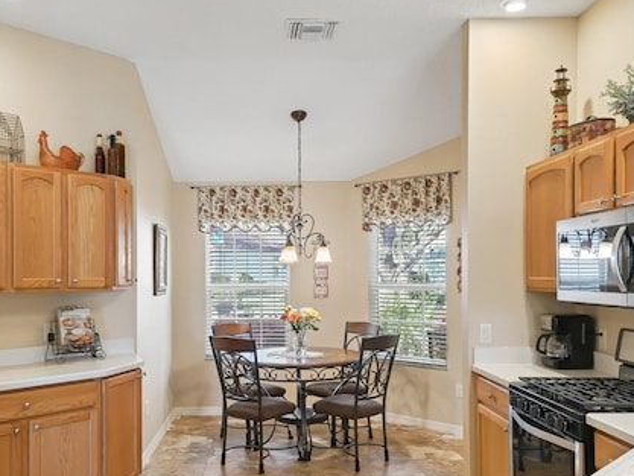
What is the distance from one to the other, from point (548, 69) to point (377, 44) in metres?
1.03

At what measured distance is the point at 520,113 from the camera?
3.40 metres

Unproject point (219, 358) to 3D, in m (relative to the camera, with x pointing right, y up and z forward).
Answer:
(-0.77, -0.95, 4.21)

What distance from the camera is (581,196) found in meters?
2.86

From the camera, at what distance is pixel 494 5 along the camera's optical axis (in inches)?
127

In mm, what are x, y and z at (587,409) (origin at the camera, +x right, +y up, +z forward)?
(1050, -674, 2182)

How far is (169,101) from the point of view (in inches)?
172

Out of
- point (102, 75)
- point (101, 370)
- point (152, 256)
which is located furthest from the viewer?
point (152, 256)

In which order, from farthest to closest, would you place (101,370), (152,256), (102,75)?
(152,256) → (102,75) → (101,370)

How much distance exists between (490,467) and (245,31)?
9.59 feet

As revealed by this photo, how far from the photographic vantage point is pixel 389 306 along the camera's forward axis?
5.60 meters

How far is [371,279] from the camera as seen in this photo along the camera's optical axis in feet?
18.8

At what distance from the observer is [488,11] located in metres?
3.31

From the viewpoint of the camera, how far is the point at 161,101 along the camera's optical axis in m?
4.36

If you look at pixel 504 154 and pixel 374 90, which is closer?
pixel 504 154

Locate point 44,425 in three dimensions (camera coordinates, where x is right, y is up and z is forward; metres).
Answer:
(-1.45, -1.00, 2.77)

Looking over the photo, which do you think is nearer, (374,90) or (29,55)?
(29,55)

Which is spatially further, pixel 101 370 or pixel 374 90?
pixel 374 90

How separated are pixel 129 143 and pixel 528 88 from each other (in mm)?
2611

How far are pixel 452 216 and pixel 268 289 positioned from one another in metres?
2.05

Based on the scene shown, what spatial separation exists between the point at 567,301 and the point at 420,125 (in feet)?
7.32

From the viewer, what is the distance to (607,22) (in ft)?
10.4

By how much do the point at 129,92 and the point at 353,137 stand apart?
205cm
